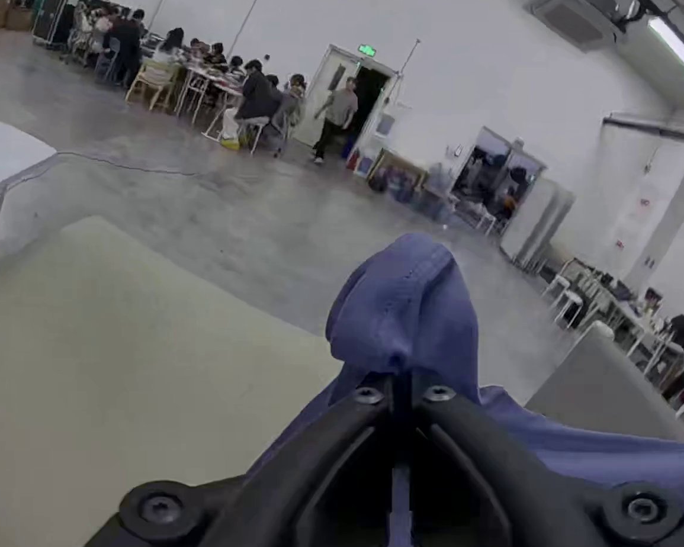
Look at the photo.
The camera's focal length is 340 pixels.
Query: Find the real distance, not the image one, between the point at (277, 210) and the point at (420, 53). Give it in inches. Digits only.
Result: 177.7
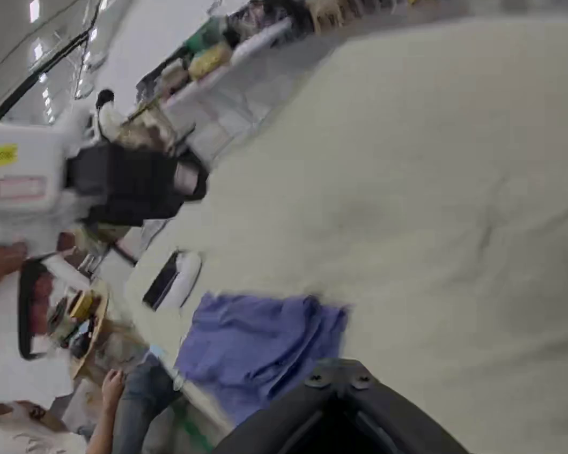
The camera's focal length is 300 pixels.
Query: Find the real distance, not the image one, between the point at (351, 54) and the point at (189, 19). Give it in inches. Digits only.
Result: 402.1
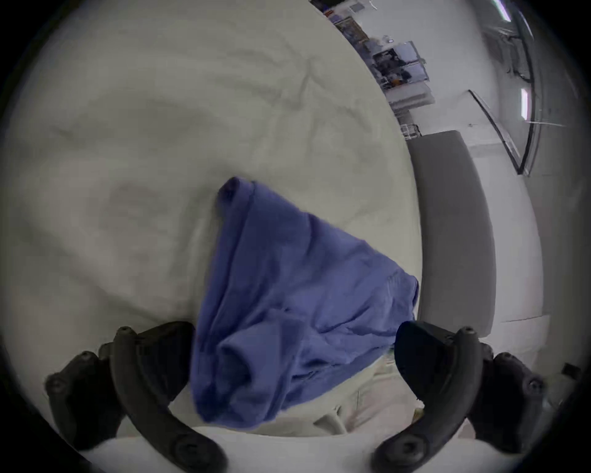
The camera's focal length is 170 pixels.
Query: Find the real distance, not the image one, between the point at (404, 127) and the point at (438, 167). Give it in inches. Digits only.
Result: 197.1
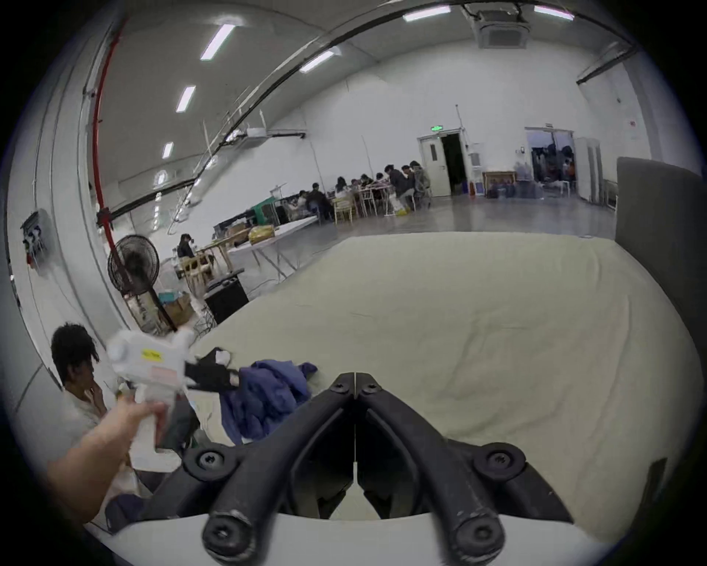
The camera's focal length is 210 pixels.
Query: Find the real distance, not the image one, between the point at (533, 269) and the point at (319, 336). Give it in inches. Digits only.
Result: 32.5
